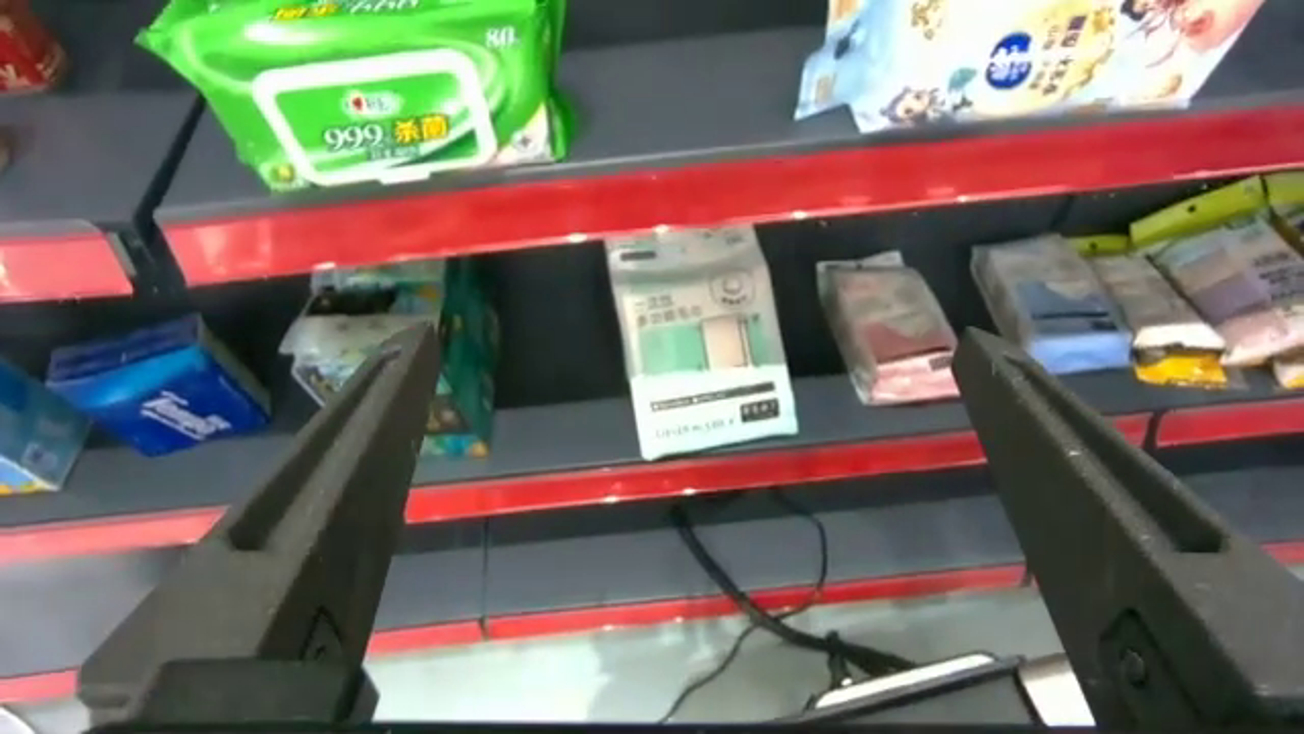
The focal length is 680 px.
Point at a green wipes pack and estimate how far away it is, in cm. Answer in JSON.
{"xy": [367, 92], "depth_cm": 34.7}
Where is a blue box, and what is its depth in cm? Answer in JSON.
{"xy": [151, 384], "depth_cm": 65.8}
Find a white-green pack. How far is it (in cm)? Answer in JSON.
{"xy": [699, 335], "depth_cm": 71.9}
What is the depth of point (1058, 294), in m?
0.792
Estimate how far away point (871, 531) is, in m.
1.067
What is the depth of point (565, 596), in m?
1.025
